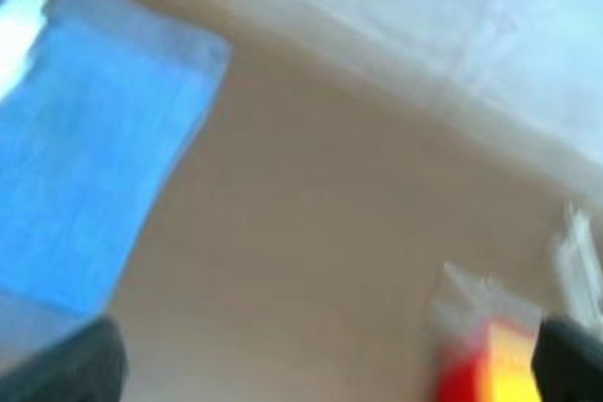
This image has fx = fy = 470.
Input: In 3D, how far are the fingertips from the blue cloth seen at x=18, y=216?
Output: Roughly 12.2 inches
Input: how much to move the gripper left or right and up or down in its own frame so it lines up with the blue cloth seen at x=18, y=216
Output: Left 8.7 inches and down 3.9 inches
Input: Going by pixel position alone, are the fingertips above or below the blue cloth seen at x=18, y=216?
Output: Below
